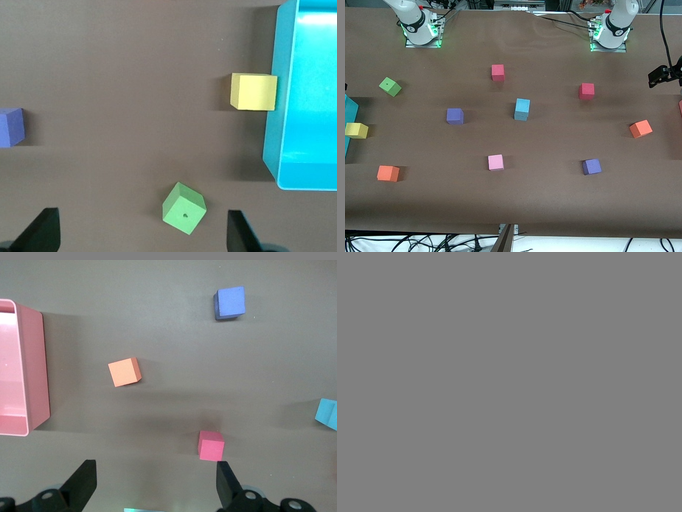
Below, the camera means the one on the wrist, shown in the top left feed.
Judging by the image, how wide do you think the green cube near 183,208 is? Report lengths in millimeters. 80 mm.
